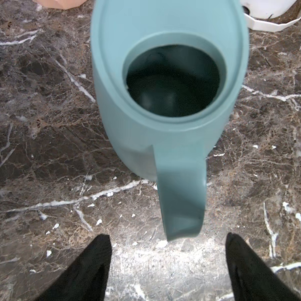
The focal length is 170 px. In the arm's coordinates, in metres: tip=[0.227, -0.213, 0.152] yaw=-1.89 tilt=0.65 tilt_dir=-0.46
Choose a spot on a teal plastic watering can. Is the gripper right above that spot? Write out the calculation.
Teal plastic watering can: at (171, 135)
Going straight down, the gripper lands at: (157, 203)
Error right in the picture ≈ -0.001 m
Error up in the picture ≈ 0.052 m
Picture right, in the arm's axes = (cos(yaw), sin(yaw)) = (cos(-1.89), sin(-1.89)) = (-0.314, -0.949)
Picture up, in the arm's axes = (-sin(yaw), cos(yaw)) = (0.949, -0.314)
Move = error right · picture right + error up · picture up = -0.001 · (-0.314, -0.949) + 0.052 · (0.949, -0.314) = (0.050, -0.015) m
Goal = tip + move = (0.227, -0.213) + (0.050, -0.015) = (0.277, -0.228) m
Distance to move = √(0.050² + (-0.015)²) = 0.052 m
Lined up (within 0.02 m)? 0.052 ≥ 0.02, so no
